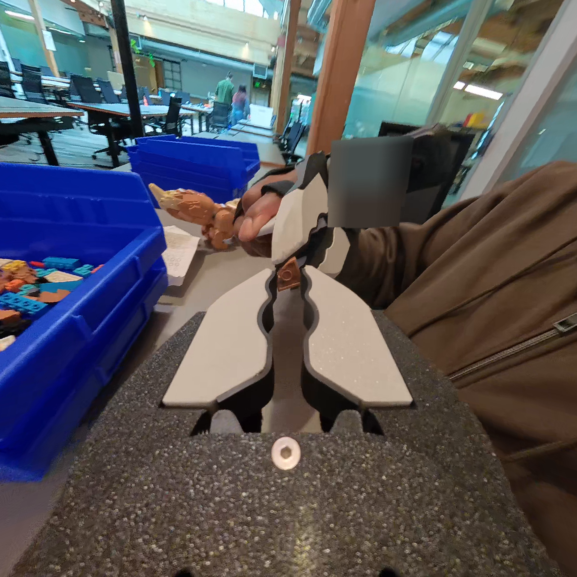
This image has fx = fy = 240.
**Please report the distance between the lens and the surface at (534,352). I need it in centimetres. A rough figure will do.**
That's 21 cm.

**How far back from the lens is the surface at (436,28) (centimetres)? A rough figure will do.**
The depth is 299 cm.

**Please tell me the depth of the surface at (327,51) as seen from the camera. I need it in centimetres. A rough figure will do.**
About 133 cm from the camera.

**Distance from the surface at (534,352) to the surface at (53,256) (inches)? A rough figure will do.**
Looks like 19 in.

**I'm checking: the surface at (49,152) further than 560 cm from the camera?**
nope

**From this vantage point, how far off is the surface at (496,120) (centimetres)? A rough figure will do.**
It's about 173 cm away.

